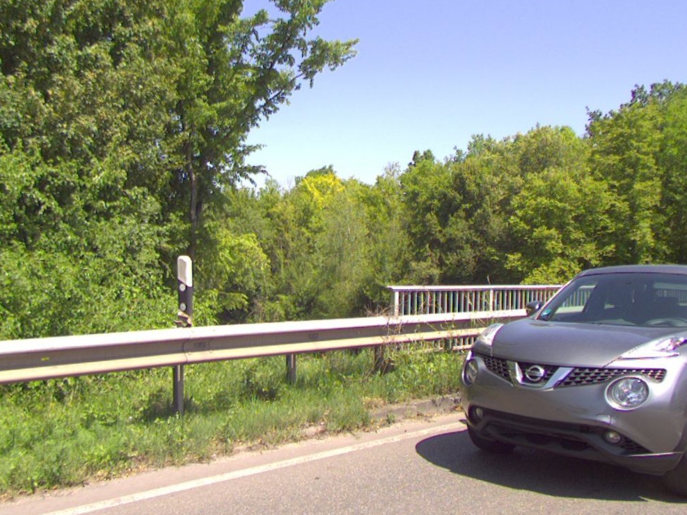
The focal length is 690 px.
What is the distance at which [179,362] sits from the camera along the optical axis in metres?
5.56

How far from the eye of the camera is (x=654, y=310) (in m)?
7.50

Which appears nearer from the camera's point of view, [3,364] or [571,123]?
[3,364]

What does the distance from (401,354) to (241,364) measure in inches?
80.0

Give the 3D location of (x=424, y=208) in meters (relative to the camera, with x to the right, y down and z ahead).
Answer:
(5.95, -3.56, 53.57)

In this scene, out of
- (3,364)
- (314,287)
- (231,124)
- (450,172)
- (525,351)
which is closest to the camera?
(3,364)

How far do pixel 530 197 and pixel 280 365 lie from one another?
127ft

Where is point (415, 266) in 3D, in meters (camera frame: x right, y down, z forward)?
(4.86, 0.59, 48.74)

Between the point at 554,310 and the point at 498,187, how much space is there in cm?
4273

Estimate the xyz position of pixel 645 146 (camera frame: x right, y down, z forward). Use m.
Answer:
(18.57, -6.63, 45.70)

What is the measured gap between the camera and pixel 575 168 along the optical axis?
44082 mm

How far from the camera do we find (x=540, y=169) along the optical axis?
155 ft

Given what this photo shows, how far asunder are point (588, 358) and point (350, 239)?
4809 cm

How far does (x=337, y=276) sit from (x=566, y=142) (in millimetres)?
17892

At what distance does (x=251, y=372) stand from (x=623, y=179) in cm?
4210

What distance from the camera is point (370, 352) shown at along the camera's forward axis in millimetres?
7996

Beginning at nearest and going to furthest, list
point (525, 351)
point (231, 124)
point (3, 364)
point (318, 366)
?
point (3, 364) < point (525, 351) < point (318, 366) < point (231, 124)

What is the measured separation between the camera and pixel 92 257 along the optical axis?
8197mm

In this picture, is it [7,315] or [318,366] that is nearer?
[7,315]

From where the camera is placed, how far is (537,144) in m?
47.6

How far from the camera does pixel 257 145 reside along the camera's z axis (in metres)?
18.2

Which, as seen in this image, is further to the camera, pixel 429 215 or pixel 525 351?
pixel 429 215

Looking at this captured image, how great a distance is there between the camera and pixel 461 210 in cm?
4897
